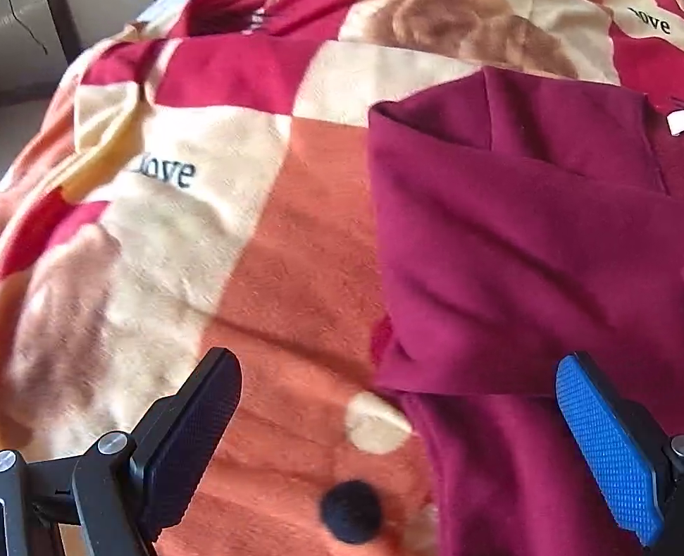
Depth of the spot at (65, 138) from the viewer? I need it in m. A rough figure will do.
0.30 m
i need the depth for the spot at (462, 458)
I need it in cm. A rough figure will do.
17 cm
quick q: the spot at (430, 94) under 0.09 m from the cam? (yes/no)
no
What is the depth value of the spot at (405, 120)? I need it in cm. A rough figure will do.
21 cm
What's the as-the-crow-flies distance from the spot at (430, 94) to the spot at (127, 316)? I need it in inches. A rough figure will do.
8 in
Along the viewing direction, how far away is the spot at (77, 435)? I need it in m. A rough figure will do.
0.18 m
